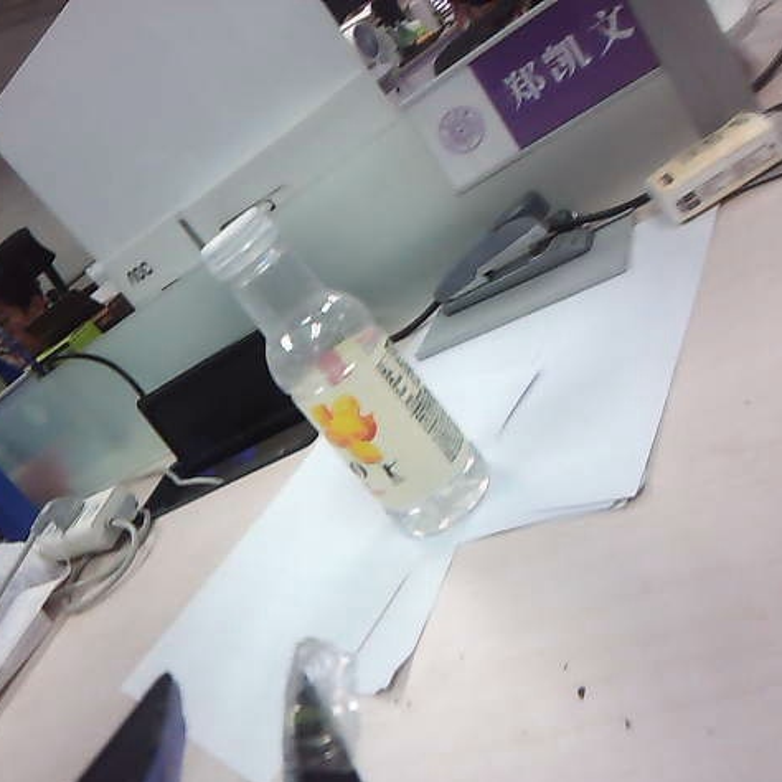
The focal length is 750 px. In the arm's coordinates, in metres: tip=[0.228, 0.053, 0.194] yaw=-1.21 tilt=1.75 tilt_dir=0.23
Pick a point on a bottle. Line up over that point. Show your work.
Bottle: pixel (335, 362)
Going straight down, the gripper lands: below the picture
Error right in the picture ≈ -0.011 m
Error up in the picture ≈ 0.294 m
Picture right, in the arm's axes = (cos(yaw), sin(yaw)) = (cos(-1.21), sin(-1.21)) = (0.353, -0.936)
Picture up, in the arm's axes = (-sin(yaw), cos(yaw)) = (0.936, 0.353)
Move = error right × picture right + error up × picture up = -0.011 × (0.353, -0.936) + 0.294 × (0.936, 0.353) = (0.271, 0.114) m
New position = tip + move = (0.228, 0.053) + (0.271, 0.114) = (0.499, 0.167) m
Distance to move = √(0.271² + 0.114²) = 0.294 m
Already lined up (within 0.02 m)? 0.294 ≥ 0.02, so no
